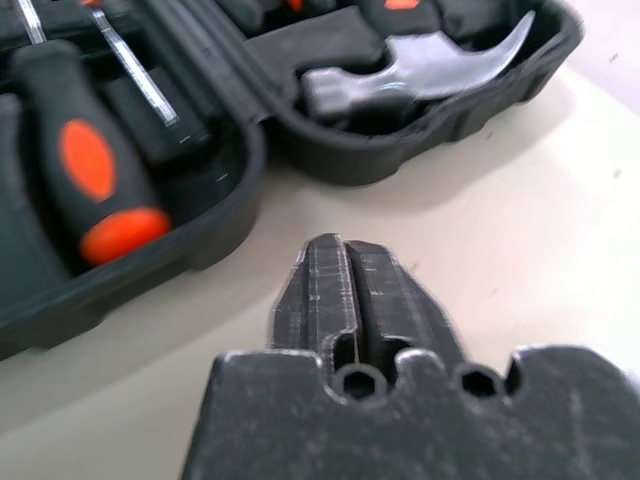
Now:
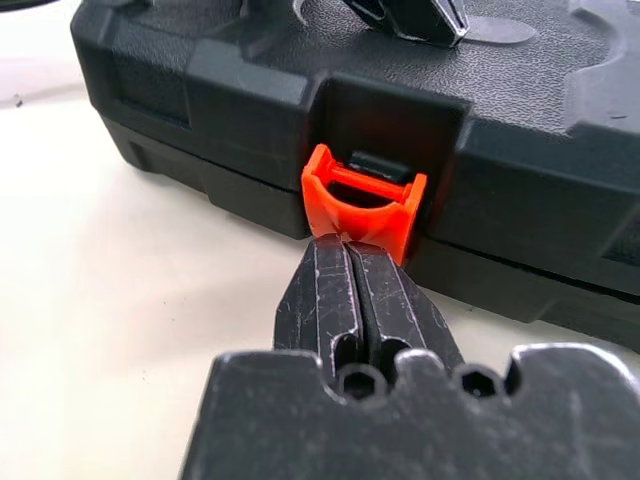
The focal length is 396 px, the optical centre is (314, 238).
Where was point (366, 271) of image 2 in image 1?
on the gripper
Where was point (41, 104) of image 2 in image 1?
out of view
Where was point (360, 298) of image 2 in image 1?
on the gripper
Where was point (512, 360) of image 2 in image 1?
on the gripper
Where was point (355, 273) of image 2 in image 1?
on the gripper
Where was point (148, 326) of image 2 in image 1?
out of view
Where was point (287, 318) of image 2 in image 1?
on the gripper
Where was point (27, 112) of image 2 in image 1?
out of view
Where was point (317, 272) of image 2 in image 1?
on the gripper
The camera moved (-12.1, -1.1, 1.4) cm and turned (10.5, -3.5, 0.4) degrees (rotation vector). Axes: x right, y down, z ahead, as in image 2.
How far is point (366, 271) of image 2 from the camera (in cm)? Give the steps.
Match in image 1: it moves with the camera, so can't triangulate
Depth by eye ~ 7.6 cm
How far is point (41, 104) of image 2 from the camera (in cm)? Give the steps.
Match in image 1: out of view, so can't triangulate
Depth by eye ~ 19.9 cm
